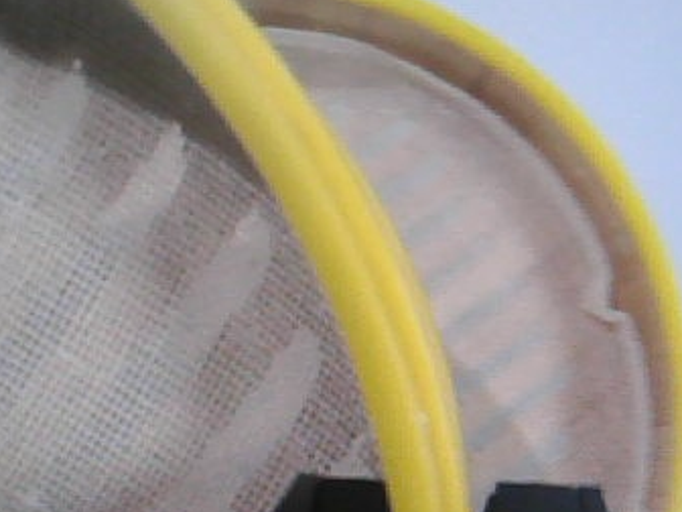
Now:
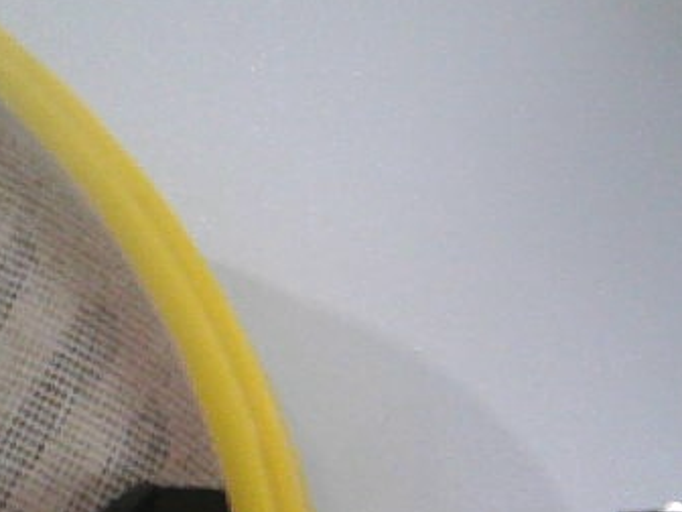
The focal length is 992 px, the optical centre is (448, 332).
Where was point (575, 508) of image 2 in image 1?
out of view
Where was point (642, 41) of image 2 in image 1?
out of view
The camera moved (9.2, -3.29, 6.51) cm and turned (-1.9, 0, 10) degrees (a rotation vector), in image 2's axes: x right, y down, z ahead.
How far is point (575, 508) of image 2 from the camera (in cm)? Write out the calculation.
In image 1: out of view, so can't triangulate
Depth ≈ 24.7 cm
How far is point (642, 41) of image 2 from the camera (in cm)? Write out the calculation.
In image 1: out of view, so can't triangulate
Depth ≈ 27.1 cm
